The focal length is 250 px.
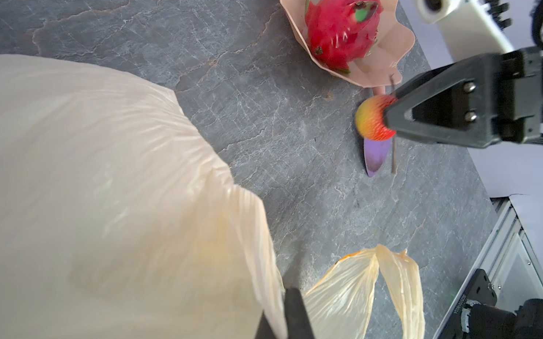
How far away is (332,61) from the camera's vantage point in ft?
1.088

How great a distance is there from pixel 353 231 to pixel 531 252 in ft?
1.842

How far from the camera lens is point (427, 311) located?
0.398 metres

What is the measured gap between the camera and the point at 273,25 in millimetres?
360

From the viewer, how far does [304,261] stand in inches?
12.55

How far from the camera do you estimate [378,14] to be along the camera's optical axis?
1.034 feet

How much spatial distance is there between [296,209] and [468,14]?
0.248m

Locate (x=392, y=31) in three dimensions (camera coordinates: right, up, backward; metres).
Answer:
(0.206, 0.220, -0.410)

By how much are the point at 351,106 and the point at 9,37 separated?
1.347 ft

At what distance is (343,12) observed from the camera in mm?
296

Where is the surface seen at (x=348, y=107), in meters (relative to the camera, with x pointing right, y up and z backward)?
(0.127, 0.094, -0.398)

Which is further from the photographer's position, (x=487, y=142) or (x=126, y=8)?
(x=126, y=8)

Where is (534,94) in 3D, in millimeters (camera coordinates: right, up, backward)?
(189, 51, -171)

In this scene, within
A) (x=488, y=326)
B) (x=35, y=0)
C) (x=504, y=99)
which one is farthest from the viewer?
(x=488, y=326)

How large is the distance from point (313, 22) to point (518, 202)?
638mm

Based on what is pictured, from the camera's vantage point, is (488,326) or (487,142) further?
(488,326)

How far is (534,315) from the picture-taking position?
34.3cm

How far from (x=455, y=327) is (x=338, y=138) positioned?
361 millimetres

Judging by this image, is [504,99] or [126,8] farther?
[126,8]

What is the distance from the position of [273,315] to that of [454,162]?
57.7 cm

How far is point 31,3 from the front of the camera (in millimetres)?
241

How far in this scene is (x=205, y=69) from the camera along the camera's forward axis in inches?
11.97

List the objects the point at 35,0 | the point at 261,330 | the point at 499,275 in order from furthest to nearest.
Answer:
1. the point at 499,275
2. the point at 35,0
3. the point at 261,330
